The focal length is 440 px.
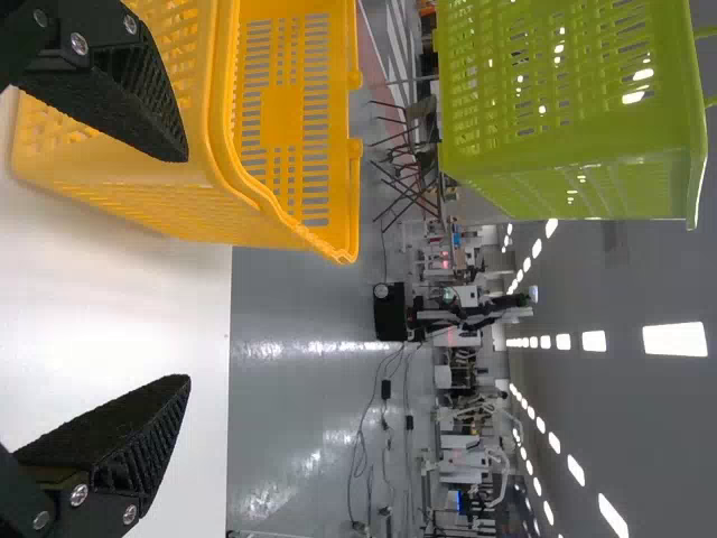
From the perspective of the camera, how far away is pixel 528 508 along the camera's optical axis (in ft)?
23.84

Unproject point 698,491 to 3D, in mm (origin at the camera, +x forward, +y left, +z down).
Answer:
(3587, -2741, 1847)

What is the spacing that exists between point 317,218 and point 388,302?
401.9 centimetres

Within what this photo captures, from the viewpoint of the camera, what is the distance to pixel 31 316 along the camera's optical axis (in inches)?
12.00

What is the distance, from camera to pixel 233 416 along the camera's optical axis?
73.12 inches

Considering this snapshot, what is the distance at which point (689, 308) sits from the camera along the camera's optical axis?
3539 mm

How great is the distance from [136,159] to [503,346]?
8.29 meters

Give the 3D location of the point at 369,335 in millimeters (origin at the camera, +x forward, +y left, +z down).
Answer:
(4245, -55, 665)

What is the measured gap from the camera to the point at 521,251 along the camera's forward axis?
8.03 meters

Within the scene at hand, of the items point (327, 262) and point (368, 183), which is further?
point (368, 183)

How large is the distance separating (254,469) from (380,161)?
389.6 centimetres

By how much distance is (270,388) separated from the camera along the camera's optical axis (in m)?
2.20

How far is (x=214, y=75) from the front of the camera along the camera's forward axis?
0.23m

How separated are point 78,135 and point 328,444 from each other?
298.2 cm

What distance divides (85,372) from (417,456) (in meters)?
6.78

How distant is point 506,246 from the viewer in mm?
7924

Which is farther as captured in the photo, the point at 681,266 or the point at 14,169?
the point at 681,266

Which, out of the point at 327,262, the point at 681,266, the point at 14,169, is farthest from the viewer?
the point at 681,266

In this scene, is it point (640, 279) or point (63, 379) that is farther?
point (640, 279)

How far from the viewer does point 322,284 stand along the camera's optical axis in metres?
3.06

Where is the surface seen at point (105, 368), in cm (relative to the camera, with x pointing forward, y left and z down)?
(36.8, 21.6, 8.6)

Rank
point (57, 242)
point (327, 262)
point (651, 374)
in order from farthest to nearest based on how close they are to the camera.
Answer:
point (651, 374), point (327, 262), point (57, 242)

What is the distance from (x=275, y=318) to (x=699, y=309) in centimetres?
326.0
